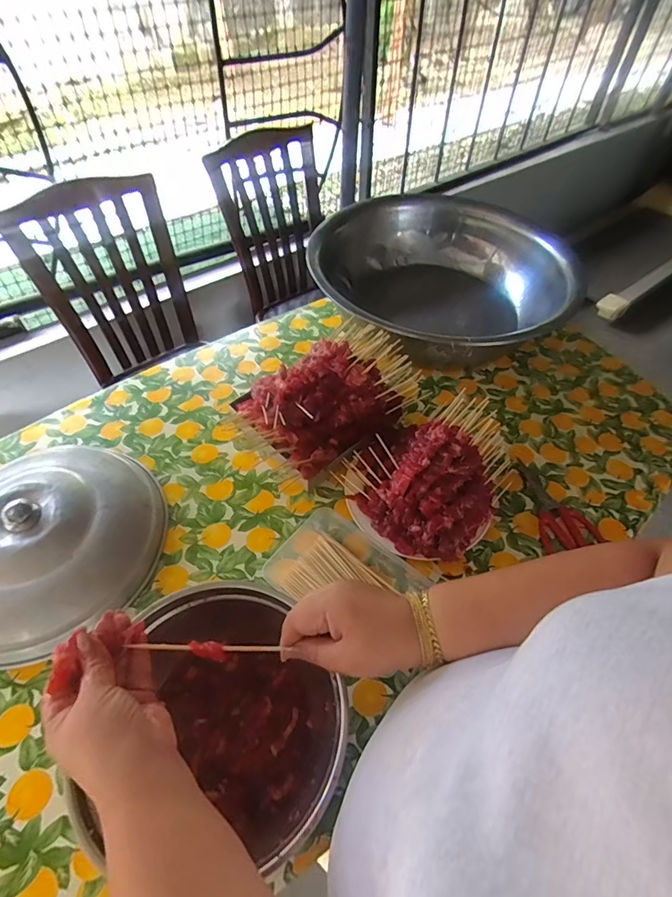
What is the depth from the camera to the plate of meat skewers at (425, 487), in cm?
77.4
